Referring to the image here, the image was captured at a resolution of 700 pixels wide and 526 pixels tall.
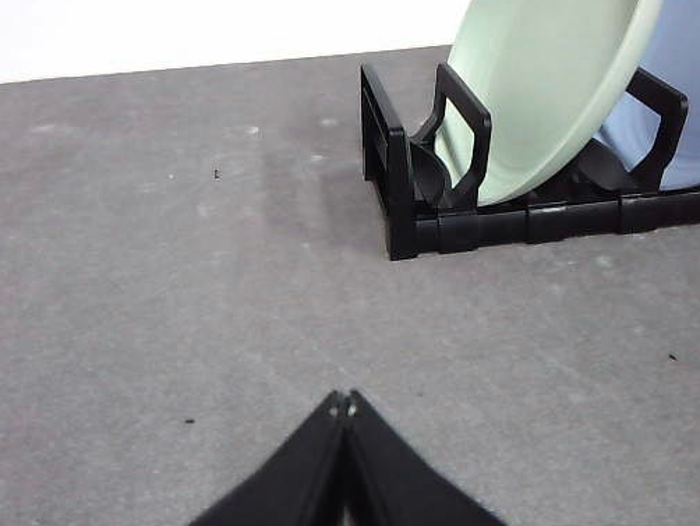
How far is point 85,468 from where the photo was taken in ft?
0.815

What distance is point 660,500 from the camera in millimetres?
224

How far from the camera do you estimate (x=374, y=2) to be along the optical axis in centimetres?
68.5

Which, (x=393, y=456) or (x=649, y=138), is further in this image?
(x=649, y=138)

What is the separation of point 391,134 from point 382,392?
133 mm

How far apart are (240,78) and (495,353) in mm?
454

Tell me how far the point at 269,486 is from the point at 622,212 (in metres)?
0.335

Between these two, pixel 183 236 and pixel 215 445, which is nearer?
pixel 215 445

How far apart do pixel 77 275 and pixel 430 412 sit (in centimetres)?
22.0

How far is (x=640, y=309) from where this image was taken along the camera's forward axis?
314 mm

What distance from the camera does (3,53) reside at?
652mm

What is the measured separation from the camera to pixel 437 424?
0.259m

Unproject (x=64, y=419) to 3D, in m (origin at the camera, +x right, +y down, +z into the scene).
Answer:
(-0.123, 0.067, 0.270)

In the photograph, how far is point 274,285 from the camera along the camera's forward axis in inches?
13.64

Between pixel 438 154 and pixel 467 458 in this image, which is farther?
pixel 438 154

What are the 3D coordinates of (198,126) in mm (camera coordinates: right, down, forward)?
(-129, -117, 545)

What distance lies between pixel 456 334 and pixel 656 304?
102 mm

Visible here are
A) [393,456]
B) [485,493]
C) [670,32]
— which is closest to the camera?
[393,456]

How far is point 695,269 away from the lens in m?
0.340

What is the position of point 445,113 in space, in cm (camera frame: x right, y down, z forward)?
(6.7, -10.4, 44.7)

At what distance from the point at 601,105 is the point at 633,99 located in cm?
13.8

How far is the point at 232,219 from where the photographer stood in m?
0.408

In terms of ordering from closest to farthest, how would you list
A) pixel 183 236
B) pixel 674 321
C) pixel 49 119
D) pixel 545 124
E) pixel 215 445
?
pixel 215 445
pixel 674 321
pixel 545 124
pixel 183 236
pixel 49 119
